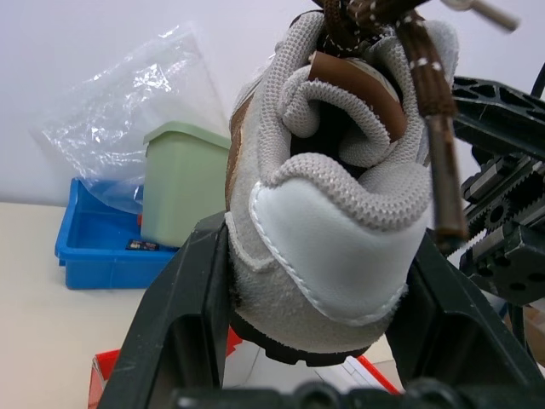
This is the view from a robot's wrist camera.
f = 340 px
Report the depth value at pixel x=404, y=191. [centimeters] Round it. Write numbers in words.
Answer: six centimetres
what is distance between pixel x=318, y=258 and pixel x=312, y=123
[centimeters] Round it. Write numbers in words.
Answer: three centimetres
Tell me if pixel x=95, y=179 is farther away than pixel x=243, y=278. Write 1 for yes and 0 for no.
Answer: 1
